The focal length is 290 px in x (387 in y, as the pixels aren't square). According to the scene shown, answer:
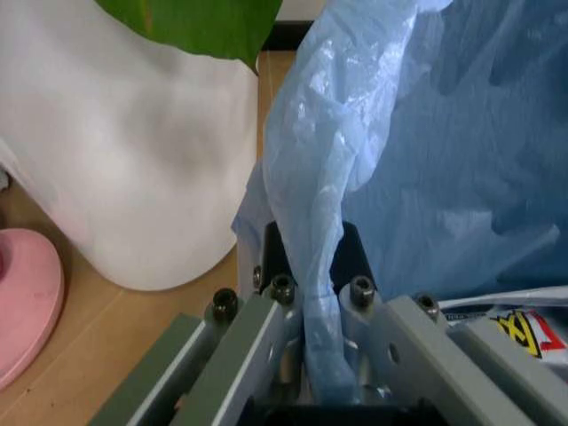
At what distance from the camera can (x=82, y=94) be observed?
0.749ft

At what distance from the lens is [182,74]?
25.5 cm

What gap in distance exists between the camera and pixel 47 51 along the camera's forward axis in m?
0.203

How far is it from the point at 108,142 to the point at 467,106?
11.51 inches

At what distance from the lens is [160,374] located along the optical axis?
0.067 metres

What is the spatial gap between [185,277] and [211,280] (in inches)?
1.78

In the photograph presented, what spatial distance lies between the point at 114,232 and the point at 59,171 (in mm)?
86

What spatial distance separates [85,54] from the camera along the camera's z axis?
21.0cm

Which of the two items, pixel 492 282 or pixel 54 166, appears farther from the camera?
pixel 54 166

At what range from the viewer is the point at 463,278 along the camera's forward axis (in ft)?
0.708

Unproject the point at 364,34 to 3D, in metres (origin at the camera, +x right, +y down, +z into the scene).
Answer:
(0.031, -0.051, 0.107)

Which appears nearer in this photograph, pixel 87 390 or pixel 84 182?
pixel 84 182

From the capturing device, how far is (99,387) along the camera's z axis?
40.5cm

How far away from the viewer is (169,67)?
0.802 ft

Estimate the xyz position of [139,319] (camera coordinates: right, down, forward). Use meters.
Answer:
(-0.223, 0.123, 0.449)

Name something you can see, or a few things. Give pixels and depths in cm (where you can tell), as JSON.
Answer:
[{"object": "white pot", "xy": [133, 160], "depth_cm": 28.6}, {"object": "blue bag", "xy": [319, 266]}]

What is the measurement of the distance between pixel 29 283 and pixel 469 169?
0.588 meters

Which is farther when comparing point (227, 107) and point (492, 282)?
point (227, 107)
